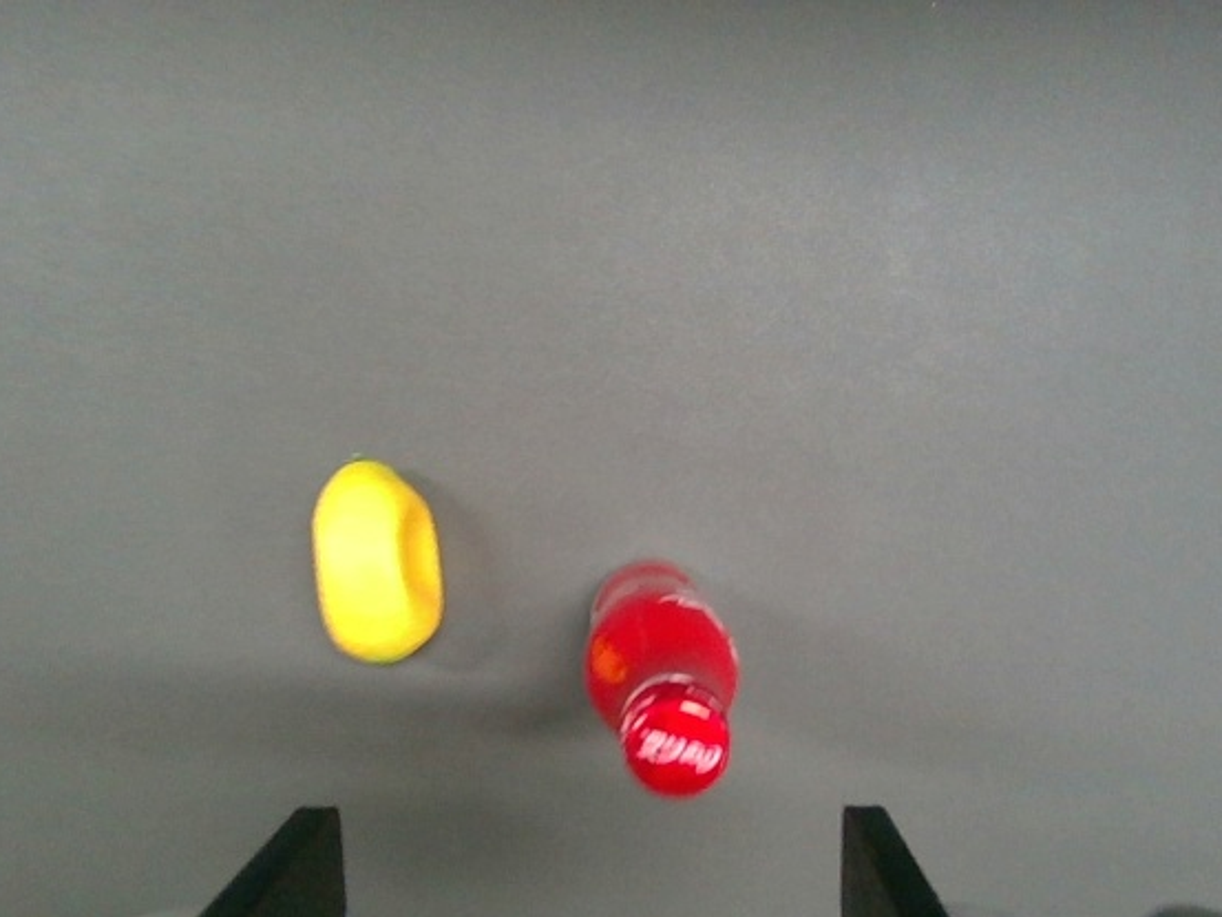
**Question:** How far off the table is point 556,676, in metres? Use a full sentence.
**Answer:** Point 556,676 is 0.000 metres above the table.

